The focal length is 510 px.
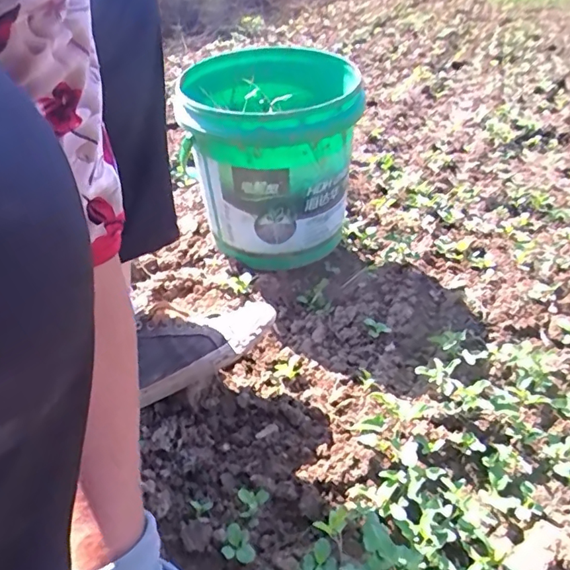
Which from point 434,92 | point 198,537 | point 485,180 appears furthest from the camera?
point 434,92

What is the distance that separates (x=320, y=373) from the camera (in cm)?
61.9

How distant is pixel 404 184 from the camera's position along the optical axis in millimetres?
1006

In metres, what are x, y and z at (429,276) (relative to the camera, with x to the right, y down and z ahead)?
(0.224, -0.014, 0.791)

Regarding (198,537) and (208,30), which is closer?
(198,537)

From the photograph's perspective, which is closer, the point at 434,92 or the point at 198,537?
the point at 198,537

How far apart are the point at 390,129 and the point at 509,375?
36.07 inches

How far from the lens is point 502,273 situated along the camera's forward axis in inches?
30.91

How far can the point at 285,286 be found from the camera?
776mm

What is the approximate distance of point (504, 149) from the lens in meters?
1.246

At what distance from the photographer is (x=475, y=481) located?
0.545 meters

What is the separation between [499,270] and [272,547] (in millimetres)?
547

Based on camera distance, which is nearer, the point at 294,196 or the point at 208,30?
the point at 294,196

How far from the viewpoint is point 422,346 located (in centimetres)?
67.0

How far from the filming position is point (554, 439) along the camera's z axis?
54.8 centimetres

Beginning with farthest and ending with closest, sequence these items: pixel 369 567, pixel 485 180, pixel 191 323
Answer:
pixel 485 180 → pixel 191 323 → pixel 369 567

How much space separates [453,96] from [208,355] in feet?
4.368

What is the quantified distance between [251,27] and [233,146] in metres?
1.907

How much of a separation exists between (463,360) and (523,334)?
0.132 metres

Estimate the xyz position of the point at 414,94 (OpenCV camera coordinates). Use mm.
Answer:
(447, -656, 1751)

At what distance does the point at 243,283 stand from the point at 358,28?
2147 millimetres

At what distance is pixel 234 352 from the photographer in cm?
51.3

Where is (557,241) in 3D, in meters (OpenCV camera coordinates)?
(0.465, -0.075, 0.870)
